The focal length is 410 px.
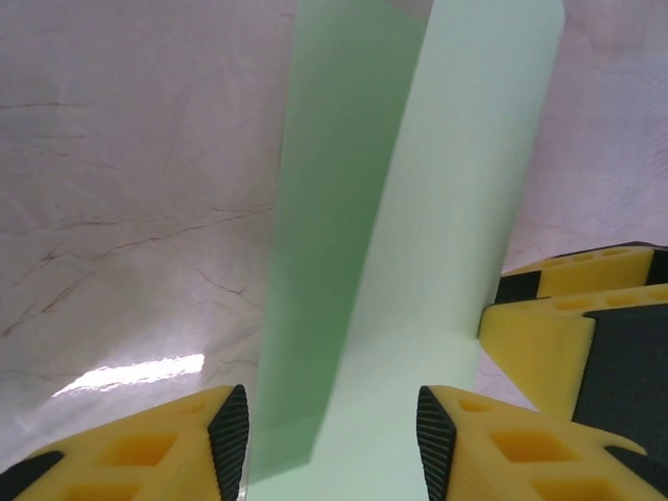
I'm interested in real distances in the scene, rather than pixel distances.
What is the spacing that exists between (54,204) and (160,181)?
0.023m

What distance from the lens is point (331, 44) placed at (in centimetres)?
12.4

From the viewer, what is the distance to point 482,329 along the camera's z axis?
150 millimetres

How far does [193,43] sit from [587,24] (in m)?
0.228

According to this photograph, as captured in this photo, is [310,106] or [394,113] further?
[394,113]

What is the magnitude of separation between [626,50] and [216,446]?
1.105 feet

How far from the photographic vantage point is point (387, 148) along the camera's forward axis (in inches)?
5.82

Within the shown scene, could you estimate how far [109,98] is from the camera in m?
0.091

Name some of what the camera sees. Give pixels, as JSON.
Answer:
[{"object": "paper", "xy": [459, 209]}]

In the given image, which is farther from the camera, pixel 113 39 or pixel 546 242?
pixel 546 242

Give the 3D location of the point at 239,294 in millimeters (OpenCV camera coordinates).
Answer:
(-27, 13, 124)

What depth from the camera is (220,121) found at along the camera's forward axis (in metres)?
0.108

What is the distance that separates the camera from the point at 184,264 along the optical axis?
4.36 inches

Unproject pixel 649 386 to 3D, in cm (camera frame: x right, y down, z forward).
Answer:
(8.4, 3.5, 10.6)

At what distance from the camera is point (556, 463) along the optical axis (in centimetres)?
5.9

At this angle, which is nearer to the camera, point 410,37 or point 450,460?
point 450,460

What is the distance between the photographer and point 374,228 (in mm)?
153

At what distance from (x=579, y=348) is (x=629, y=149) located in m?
0.283
